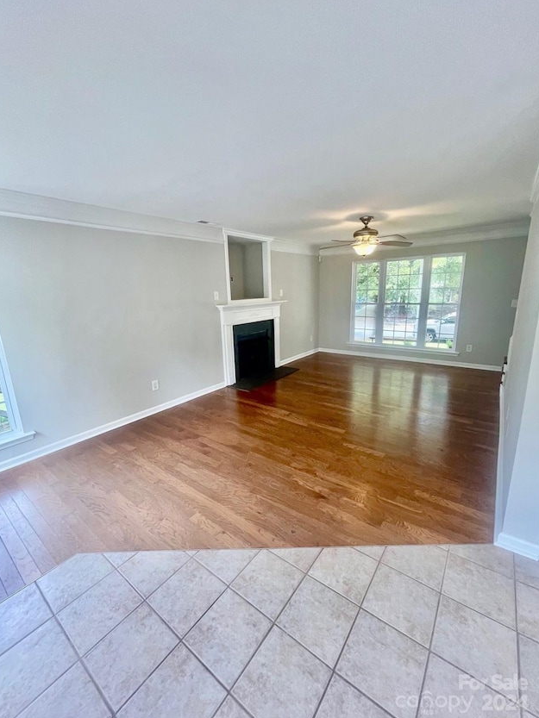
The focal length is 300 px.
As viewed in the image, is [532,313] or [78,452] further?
[78,452]

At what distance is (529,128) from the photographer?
1.65 metres

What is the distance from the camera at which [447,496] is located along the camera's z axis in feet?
7.14

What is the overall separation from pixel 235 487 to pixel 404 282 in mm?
5147

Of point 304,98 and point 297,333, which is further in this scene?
point 297,333

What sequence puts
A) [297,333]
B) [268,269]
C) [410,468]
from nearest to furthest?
[410,468] → [268,269] → [297,333]

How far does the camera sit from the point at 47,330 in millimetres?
2838

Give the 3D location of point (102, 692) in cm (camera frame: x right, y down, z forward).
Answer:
(-65, 130, 119)

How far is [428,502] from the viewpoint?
6.99 ft

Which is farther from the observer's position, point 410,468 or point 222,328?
point 222,328

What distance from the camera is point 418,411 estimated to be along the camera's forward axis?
3.65 meters

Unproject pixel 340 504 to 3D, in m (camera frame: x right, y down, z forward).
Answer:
(0.51, 1.03, 2.15)

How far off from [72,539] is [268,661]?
1.44 metres

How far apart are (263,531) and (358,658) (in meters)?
0.81

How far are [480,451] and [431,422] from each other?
2.03 feet

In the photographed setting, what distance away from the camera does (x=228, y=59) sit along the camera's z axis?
3.73 ft

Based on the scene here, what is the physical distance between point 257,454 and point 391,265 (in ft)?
15.9

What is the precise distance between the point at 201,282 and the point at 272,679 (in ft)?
12.8

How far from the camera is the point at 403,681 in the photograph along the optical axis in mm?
1182

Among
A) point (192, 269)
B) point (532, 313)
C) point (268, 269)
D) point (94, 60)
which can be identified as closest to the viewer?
point (94, 60)

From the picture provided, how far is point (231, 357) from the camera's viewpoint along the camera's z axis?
4.76 meters

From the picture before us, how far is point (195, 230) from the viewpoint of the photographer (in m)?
3.95

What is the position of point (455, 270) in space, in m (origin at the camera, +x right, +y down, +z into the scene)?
(3.28, -1.56, 5.27)
